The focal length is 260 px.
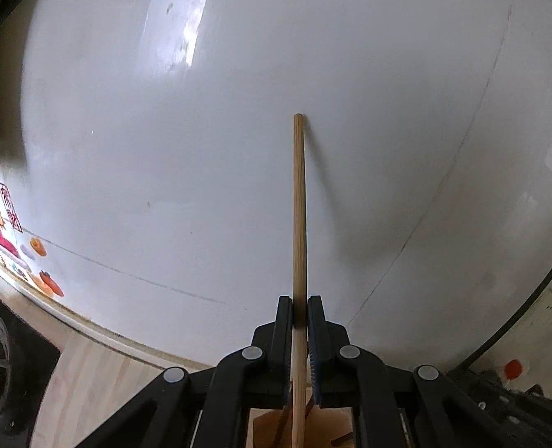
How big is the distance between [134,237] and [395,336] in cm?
29.3

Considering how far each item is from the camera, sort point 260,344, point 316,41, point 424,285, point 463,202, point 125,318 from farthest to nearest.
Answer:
point 125,318 → point 424,285 → point 463,202 → point 316,41 → point 260,344

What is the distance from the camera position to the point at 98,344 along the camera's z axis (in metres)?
0.320

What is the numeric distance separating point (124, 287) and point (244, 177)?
19.5cm

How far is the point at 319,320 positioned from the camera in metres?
0.096

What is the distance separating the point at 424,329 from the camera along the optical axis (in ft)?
0.806

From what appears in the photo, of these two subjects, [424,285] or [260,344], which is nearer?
[260,344]

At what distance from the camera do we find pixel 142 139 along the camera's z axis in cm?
15.0

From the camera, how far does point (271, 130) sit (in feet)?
0.471

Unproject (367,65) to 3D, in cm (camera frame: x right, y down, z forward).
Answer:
(5.0, -9.2, 11.7)

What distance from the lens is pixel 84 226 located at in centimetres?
19.7

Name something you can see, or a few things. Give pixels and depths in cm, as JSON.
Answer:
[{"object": "glossy white tiled wall", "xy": [213, 163], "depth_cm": 15.7}, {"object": "long light-brown wooden chopstick", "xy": [299, 225], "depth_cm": 12.9}]

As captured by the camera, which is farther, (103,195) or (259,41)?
(103,195)

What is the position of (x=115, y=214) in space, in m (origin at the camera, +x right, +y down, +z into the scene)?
(-0.137, -0.010, 0.186)

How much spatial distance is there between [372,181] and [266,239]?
0.085 m

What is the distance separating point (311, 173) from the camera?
0.512 ft

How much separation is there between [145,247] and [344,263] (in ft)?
0.557

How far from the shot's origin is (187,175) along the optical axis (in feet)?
0.533
